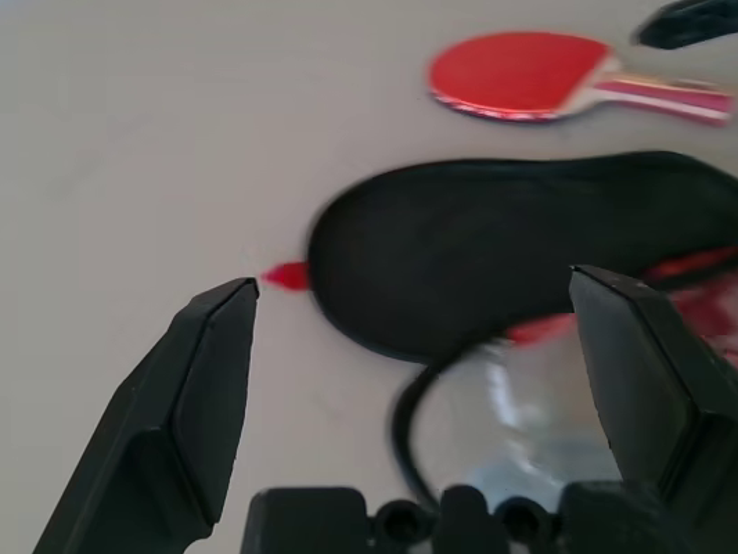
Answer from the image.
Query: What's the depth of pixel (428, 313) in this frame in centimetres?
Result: 32.3 cm
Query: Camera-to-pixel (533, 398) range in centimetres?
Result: 27.8 cm
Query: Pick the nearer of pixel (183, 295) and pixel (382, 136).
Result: pixel (183, 295)
